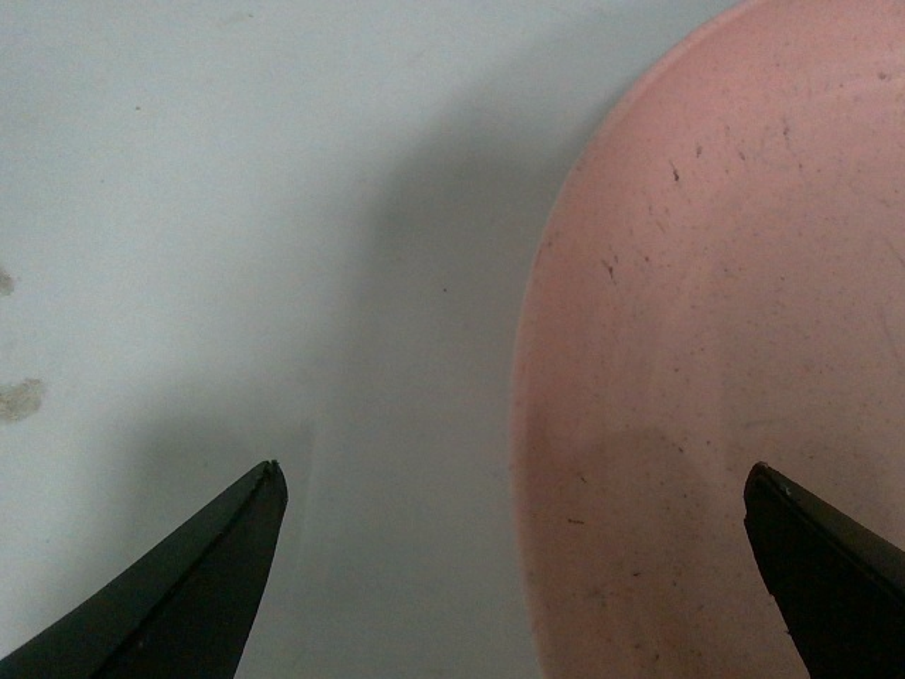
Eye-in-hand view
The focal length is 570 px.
fingertips—the pink plate seen at (711,331) distance? Answer in a sentence.
Measured from the fingertips, the pink plate seen at (711,331) is 5.8 centimeters away.
